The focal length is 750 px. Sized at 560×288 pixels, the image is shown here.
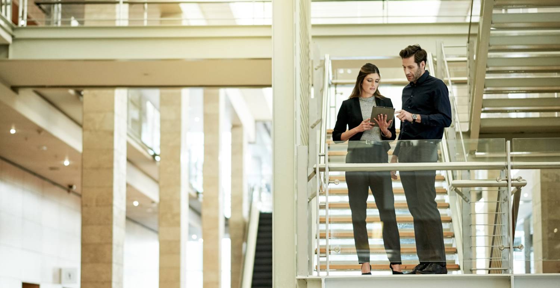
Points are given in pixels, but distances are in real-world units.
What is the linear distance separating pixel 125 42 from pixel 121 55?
0.75 ft

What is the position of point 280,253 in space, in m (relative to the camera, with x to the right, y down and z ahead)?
(0.00, 0.88, 6.01)

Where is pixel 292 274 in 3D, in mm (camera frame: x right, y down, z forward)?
(102, 1035, 5938)

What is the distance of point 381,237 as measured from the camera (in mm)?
5434

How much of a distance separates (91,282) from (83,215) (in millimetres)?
1271

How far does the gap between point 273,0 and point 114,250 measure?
8.74 metres

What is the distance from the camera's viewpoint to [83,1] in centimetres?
1264

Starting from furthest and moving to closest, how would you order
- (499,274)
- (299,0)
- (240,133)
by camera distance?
(240,133)
(299,0)
(499,274)

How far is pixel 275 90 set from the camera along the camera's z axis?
6.45m

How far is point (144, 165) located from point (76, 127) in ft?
16.0

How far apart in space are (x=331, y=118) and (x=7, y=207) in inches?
370

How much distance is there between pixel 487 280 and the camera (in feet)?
17.5

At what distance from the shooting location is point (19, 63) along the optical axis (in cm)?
1202

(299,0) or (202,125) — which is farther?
(202,125)

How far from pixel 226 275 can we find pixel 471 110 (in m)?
24.8

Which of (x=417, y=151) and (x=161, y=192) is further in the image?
(x=161, y=192)

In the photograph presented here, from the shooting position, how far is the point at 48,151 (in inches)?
664

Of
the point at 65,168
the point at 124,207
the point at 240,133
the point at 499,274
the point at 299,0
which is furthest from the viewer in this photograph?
the point at 240,133

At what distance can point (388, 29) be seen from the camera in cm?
1184

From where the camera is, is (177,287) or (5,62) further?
(177,287)

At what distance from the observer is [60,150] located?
1688 cm

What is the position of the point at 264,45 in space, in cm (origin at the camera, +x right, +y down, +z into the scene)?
(-25, -156, 1187)

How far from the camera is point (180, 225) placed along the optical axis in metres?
17.4
